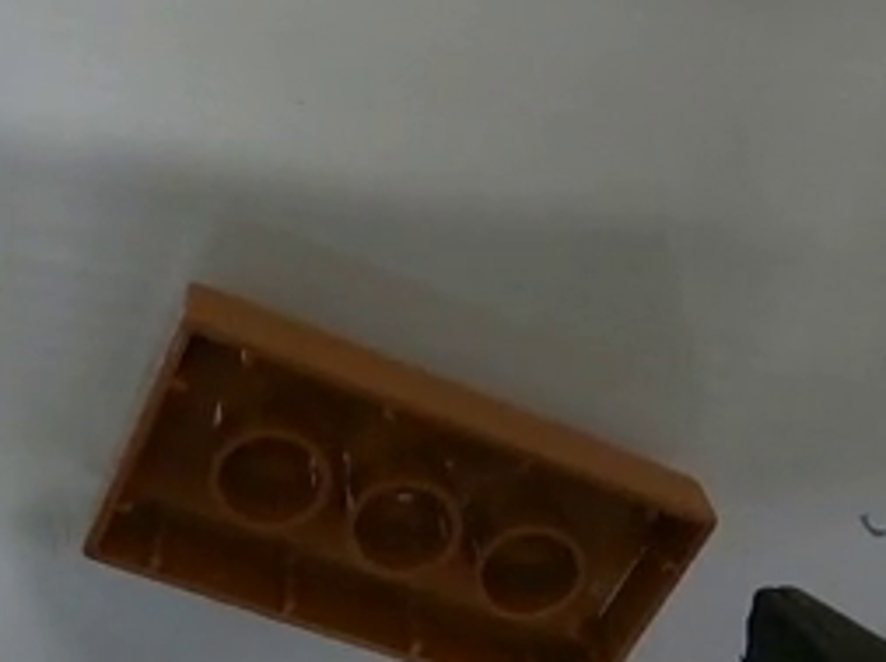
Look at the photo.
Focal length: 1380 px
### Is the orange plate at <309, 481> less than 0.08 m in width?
Yep

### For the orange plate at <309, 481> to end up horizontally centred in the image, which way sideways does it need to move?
Right

